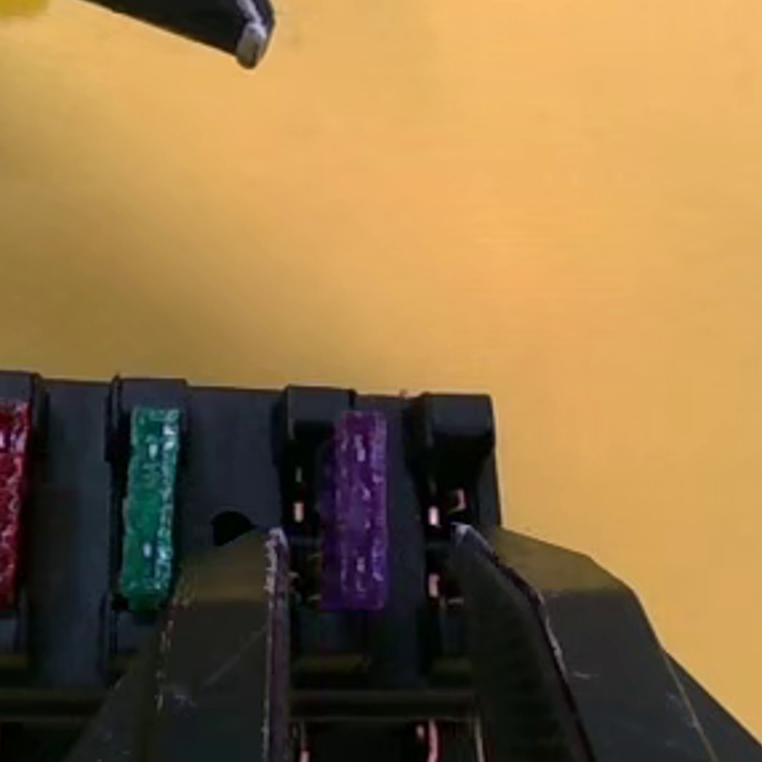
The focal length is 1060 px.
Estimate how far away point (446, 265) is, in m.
0.16
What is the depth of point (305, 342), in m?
0.15
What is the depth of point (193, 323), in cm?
14.5
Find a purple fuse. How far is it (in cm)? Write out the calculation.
Location: (355, 510)
Edges: (354, 411), (354, 608)
Size in the image = 608 - 411 = 197 px
True size ≈ 2.3 cm
Depth = focal length · true size / size in the image = 1060 · 2.3 / 197 = 12.4 cm
